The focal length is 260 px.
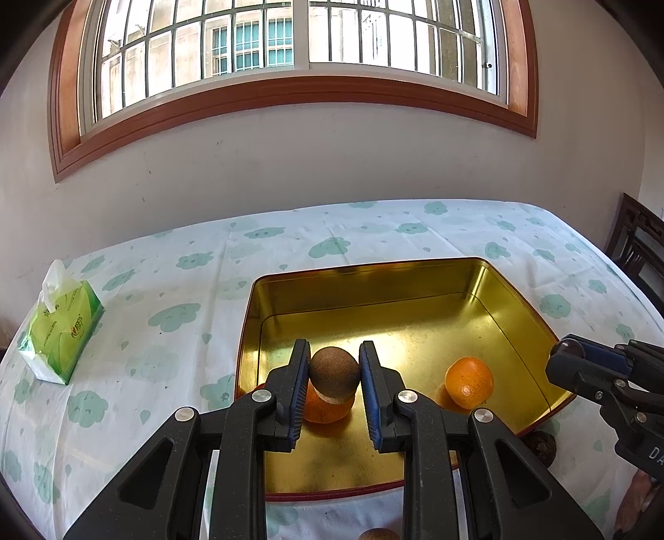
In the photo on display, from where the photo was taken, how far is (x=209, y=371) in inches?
7.70

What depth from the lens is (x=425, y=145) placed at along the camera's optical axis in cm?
57.4

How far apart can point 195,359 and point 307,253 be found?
20.9cm

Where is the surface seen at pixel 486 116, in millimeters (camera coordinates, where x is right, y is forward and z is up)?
(445, 533, 481)

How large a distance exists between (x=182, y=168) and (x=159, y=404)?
539mm

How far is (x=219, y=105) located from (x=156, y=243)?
0.328 metres

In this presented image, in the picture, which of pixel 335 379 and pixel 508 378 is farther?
pixel 508 378

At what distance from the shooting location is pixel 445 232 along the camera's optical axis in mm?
407

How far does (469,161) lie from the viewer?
616mm

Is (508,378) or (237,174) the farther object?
(237,174)

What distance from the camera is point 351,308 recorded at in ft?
0.844

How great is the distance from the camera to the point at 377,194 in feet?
2.066

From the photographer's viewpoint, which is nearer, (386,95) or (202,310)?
(202,310)

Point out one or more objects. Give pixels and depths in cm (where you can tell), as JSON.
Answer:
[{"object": "dark chair", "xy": [635, 241]}, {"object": "brown round fruit", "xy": [334, 370], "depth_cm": 10.6}, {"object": "green tissue pack", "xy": [62, 328]}, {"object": "gold metal tray", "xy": [519, 316], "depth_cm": 19.1}, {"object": "orange", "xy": [326, 409], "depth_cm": 14.7}]

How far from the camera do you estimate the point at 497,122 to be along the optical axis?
0.545 m

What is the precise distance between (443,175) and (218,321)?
2.190ft

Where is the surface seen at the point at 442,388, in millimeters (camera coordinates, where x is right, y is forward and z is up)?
(87, 179, -86)

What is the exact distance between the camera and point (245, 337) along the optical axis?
165 mm
